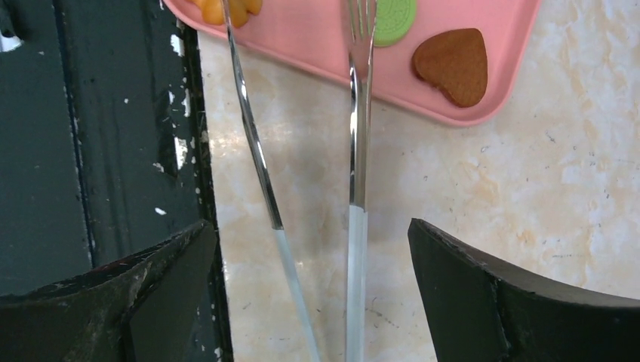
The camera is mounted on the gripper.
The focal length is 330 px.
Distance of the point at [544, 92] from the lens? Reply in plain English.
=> The depth of the point at [544, 92] is 22.3 cm.
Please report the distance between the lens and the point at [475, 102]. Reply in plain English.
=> Seen from the camera, the point at [475, 102] lies at a depth of 20.3 cm.
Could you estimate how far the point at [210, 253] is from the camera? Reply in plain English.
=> The z-distance from the camera to the point at [210, 253] is 14.0 cm.
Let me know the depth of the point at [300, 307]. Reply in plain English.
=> Looking through the camera, the point at [300, 307] is about 20.7 cm away.
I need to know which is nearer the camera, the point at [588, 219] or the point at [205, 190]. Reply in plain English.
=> Between the point at [588, 219] and the point at [205, 190], the lens is nearest to the point at [205, 190].
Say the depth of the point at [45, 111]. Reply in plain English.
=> Along the camera's viewing axis, the point at [45, 111] is 17.0 cm out.
